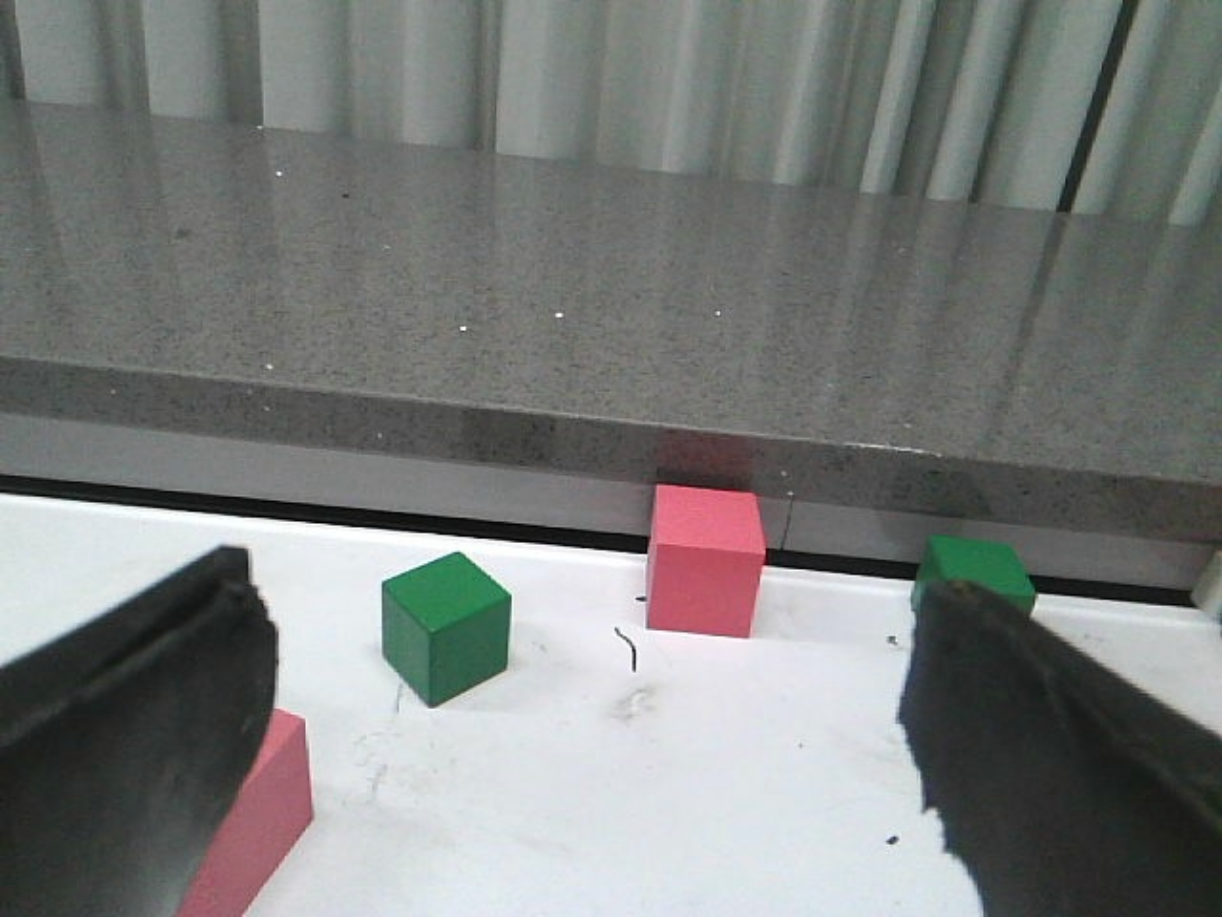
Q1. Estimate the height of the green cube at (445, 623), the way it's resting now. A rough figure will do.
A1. Approx. 49 mm.

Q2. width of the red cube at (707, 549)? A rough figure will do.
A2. Approx. 61 mm.

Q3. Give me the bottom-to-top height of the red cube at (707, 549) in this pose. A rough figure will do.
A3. Approx. 60 mm.

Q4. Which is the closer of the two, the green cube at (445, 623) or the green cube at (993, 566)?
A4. The green cube at (445, 623).

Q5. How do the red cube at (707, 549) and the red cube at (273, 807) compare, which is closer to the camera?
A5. The red cube at (273, 807).

